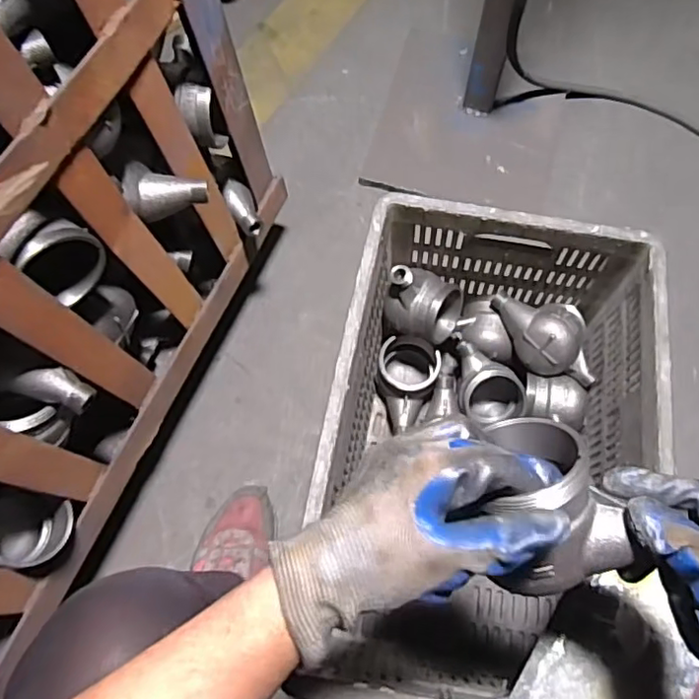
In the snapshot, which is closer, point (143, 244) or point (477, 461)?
point (477, 461)

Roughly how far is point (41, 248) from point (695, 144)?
1.033m

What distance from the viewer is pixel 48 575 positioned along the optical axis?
2.146 feet

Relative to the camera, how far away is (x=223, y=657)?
300 millimetres

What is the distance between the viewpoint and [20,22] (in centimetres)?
41.4

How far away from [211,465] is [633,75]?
3.234ft

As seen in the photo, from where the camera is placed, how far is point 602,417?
69.7cm

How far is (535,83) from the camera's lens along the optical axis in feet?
3.237

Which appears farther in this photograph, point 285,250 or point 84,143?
point 285,250

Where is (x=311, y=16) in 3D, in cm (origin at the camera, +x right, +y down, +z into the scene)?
(-6.7, -62.8, 109.0)

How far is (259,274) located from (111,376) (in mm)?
337

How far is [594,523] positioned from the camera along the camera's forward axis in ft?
1.080

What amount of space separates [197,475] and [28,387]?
31.7 cm

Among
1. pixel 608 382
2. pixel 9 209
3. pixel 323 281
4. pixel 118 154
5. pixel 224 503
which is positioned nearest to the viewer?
pixel 9 209

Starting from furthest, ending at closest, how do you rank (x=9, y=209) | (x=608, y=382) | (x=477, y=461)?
(x=608, y=382) > (x=9, y=209) > (x=477, y=461)

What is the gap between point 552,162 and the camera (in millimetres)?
957

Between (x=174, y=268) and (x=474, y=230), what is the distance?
1.083ft

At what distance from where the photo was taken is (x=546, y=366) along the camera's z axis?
2.384 feet

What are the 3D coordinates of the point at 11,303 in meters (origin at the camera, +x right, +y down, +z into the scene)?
(-0.243, -0.037, 0.470)

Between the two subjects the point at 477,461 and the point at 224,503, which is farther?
the point at 224,503

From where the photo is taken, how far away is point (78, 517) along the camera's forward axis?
0.671 meters

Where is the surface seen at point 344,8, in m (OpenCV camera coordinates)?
(-0.005, -0.647, 1.089)

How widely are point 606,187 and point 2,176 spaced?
860 millimetres
